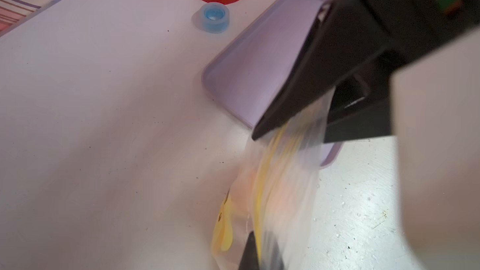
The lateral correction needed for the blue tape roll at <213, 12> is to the left.
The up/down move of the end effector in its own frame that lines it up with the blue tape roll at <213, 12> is 7.2 cm up.
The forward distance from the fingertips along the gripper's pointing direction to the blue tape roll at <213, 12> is 36.3 cm.
